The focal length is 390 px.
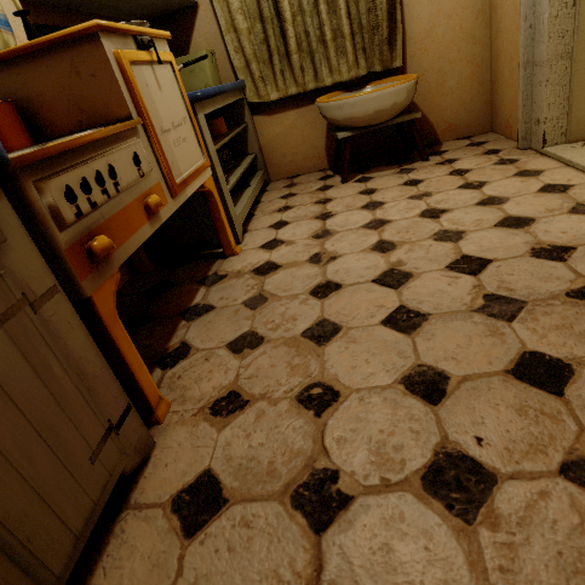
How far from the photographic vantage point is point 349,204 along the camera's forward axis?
2.33 meters

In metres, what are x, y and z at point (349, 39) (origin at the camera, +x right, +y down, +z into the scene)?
(0.40, -1.78, 2.62)

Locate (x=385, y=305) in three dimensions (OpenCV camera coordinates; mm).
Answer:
(327, 43, 1360)

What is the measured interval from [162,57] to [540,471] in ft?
5.93

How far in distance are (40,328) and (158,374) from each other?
2.04 ft

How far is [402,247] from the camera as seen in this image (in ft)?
5.55

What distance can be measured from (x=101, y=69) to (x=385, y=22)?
7.12 feet

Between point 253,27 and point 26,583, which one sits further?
point 253,27

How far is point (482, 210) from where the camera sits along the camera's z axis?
5.94 feet

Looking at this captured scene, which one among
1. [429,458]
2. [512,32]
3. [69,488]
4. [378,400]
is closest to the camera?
[69,488]

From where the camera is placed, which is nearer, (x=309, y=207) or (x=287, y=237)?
(x=287, y=237)

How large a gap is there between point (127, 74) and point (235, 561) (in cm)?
139

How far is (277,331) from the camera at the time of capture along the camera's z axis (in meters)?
1.39

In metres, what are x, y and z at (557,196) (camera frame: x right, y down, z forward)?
(1.21, -0.44, 1.74)

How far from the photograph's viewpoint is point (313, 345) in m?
1.27

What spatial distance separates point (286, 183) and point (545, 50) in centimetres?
184

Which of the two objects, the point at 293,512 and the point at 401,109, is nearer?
the point at 293,512

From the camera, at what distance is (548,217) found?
1.60m

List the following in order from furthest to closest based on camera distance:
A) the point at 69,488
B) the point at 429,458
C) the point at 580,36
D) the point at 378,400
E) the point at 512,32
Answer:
the point at 512,32
the point at 580,36
the point at 378,400
the point at 429,458
the point at 69,488

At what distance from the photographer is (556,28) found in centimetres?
193

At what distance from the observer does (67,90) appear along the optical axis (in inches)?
48.8

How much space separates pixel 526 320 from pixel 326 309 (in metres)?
0.63

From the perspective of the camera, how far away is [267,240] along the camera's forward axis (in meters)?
2.16
